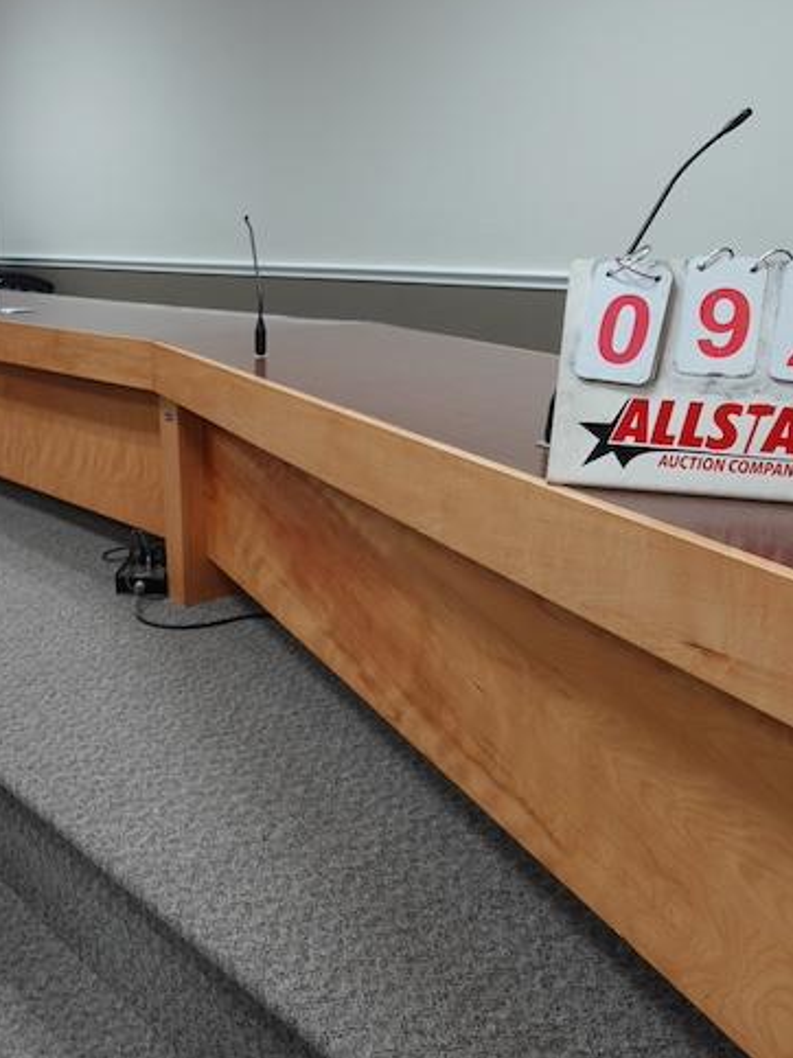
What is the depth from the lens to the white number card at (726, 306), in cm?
70.4
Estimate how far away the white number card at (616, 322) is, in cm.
73.5
